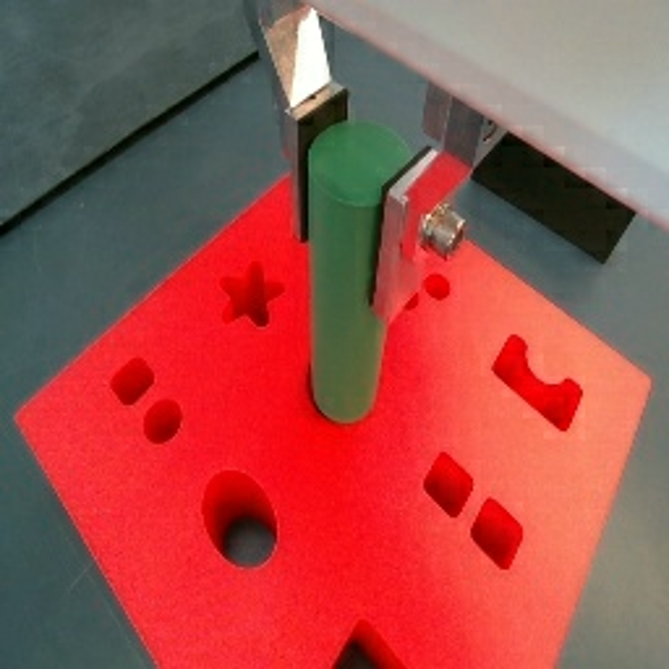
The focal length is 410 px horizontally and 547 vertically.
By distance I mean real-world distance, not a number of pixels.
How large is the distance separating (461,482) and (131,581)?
146mm

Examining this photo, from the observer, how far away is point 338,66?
17.29 inches

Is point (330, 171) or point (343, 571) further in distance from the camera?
point (343, 571)

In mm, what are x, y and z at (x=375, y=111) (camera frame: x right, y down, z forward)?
(48, -168, 403)

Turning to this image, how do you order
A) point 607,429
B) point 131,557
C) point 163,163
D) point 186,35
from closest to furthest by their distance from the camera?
point 131,557 < point 607,429 < point 163,163 < point 186,35

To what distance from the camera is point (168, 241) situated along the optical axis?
1.031 ft

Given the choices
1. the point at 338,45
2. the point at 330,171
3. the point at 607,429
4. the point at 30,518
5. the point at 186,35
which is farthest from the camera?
the point at 338,45

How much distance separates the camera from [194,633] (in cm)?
15.5

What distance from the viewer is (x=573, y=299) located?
0.303 metres

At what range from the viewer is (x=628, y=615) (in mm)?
208

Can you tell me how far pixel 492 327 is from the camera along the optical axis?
22.4cm

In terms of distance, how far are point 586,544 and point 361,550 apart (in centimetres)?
9.7

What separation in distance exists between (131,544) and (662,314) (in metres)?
0.361

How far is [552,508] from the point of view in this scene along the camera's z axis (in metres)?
0.180

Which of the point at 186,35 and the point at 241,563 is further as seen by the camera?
the point at 186,35

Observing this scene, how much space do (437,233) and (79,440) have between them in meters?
0.174

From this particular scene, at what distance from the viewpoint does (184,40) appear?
0.385 m

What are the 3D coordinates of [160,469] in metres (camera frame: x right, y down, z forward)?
(-0.075, 0.045, 0.184)

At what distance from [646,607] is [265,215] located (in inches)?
10.46

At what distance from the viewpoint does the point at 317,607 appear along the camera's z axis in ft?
0.527

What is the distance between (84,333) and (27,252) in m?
0.084

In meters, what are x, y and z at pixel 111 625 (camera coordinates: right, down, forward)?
(-0.106, 0.106, 0.199)

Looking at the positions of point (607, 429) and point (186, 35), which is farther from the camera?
point (186, 35)
